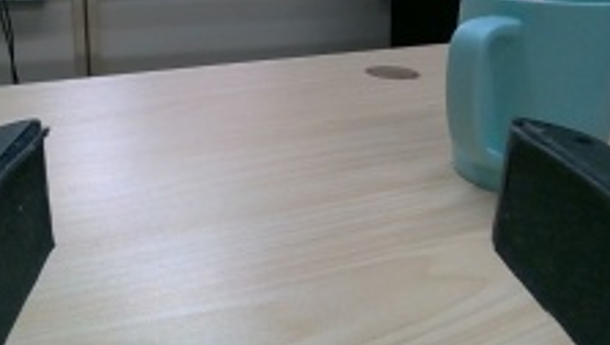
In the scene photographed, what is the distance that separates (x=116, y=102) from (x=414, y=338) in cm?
29.5

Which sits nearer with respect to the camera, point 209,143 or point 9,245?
point 9,245

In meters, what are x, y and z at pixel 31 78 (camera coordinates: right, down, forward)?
(-0.663, -0.226, 1.343)

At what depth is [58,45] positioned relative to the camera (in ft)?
4.462

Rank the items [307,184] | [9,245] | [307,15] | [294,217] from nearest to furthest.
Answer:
[9,245] → [294,217] → [307,184] → [307,15]

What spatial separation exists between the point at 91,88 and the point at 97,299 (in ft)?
0.922

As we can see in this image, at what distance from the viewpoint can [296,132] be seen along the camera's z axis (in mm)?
394

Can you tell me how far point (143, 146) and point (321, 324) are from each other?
0.602 ft

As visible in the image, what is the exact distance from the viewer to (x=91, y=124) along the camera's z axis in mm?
383

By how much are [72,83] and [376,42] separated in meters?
1.547

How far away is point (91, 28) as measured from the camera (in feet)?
4.592

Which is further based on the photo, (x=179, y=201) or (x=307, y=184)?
(x=307, y=184)

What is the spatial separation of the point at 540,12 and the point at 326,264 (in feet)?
0.486

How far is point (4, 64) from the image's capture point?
50.50 inches

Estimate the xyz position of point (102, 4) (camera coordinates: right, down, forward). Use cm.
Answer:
(-50.5, -42.0, 139.7)

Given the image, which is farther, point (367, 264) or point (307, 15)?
point (307, 15)

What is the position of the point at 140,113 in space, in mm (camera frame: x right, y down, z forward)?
(-117, -42, 408)

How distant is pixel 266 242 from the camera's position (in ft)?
0.866

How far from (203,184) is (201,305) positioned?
10.2 cm

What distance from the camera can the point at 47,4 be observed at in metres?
1.304

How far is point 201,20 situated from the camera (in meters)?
1.562

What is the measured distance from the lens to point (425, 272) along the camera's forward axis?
0.254 meters

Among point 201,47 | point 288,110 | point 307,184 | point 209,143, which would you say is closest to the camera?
point 307,184
